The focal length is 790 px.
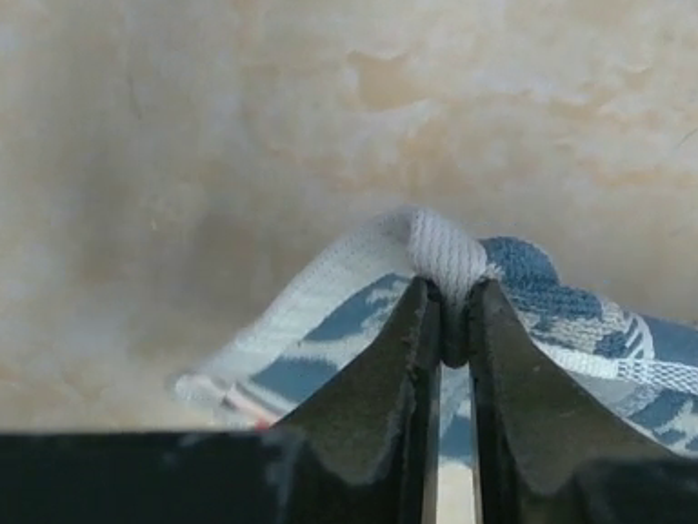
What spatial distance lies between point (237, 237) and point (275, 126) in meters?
0.05

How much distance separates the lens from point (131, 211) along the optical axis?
35.0 cm

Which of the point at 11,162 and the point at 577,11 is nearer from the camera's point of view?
the point at 11,162

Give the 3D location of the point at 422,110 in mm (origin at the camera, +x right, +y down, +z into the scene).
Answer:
(37, -75, 384)

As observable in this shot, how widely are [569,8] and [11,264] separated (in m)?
0.30

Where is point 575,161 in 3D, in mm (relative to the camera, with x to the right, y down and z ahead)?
(122, -54, 409)

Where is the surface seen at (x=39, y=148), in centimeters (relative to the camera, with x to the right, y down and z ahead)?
(-12.6, -4.7, 33.9)

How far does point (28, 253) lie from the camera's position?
0.34m

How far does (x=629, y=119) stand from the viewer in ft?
1.37

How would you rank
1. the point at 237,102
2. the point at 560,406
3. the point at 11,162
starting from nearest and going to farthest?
the point at 560,406 < the point at 11,162 < the point at 237,102

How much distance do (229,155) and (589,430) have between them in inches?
11.71

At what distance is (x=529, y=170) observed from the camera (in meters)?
0.40

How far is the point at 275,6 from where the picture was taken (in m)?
0.36

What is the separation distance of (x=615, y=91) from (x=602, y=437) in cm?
37.5

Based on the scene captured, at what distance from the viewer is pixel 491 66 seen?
393 millimetres

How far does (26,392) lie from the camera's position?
0.34 metres

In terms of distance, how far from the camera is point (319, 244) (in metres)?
0.37

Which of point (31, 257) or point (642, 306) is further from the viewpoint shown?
point (642, 306)

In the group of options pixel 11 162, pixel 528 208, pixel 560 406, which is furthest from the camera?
pixel 528 208

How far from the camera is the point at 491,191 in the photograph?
1.302 feet

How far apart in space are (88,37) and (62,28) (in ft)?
0.03

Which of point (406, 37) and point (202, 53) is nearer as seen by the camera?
point (202, 53)

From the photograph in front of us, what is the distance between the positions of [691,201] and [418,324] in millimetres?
371
